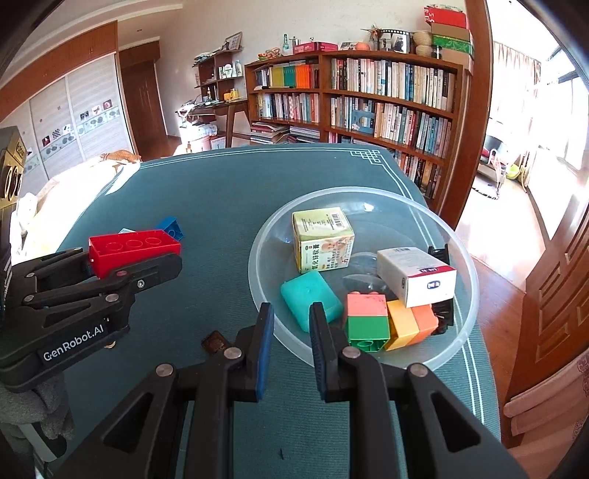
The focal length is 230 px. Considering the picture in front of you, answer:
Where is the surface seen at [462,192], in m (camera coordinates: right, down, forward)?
(0.996, -0.343, 0.993)

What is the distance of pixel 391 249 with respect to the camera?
8.06 inches

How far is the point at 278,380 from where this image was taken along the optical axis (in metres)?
0.158

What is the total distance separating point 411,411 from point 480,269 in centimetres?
160.9

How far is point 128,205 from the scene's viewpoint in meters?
0.372

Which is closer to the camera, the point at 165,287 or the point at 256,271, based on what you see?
the point at 256,271

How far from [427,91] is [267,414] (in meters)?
1.276

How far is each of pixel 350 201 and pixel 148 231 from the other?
0.220 m

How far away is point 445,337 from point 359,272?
10.8 centimetres

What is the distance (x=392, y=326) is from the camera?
149 mm

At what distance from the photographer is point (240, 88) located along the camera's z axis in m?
1.847

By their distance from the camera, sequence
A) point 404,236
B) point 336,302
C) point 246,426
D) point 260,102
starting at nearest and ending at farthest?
point 246,426
point 336,302
point 404,236
point 260,102

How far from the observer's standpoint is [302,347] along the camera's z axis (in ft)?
0.457

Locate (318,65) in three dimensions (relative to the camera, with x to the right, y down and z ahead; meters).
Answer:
(0.172, -1.104, 1.001)

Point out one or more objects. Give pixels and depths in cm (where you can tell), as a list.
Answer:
- clear bowl (468, 269)
- bench (221, 192): 36.1 cm

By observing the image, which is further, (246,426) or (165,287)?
(165,287)

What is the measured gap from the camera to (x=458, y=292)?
0.582 ft

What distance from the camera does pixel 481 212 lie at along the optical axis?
1595 millimetres
